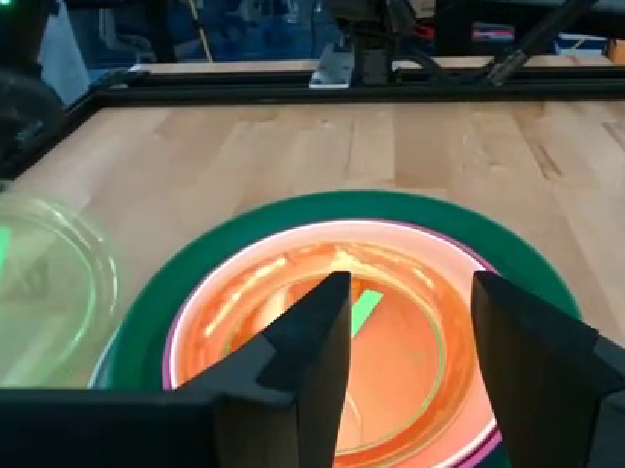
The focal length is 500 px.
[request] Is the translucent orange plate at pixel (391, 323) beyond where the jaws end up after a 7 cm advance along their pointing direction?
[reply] yes
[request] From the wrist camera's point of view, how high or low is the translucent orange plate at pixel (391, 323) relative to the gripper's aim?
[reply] 10.3 cm down
